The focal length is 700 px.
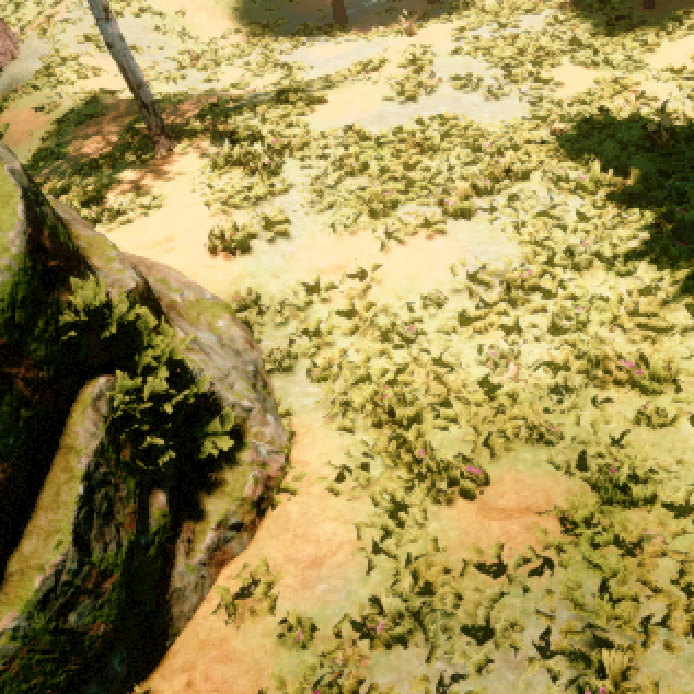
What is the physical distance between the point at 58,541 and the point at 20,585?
45 centimetres

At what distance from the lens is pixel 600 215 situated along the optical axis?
1196 centimetres

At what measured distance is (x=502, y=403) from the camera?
31.4ft

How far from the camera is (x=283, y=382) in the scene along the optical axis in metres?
10.4

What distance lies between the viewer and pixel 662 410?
886cm

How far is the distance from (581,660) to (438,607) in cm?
153

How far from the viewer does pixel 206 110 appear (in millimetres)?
16286

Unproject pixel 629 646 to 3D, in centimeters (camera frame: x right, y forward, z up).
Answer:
(276, 675, -292)

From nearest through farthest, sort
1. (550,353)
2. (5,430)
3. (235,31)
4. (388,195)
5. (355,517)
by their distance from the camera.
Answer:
(5,430) < (355,517) < (550,353) < (388,195) < (235,31)

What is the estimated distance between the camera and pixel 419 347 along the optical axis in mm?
10494

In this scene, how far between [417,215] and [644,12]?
11.2 meters

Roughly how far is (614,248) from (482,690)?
7.31 metres

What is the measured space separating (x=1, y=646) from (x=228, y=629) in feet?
8.57

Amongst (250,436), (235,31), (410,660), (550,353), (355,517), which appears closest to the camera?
(410,660)

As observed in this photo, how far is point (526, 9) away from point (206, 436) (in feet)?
58.0

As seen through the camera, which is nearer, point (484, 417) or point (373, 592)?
point (373, 592)

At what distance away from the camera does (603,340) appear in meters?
10.1

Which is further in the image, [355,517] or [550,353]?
[550,353]

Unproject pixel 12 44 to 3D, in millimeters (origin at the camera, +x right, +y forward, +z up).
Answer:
(-11284, 23975, 10225)

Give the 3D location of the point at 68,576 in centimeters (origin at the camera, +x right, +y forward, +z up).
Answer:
(-247, 630, -205)

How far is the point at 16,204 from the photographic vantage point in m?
6.56

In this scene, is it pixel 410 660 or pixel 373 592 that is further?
pixel 373 592

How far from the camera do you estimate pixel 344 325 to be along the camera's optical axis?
11043 millimetres
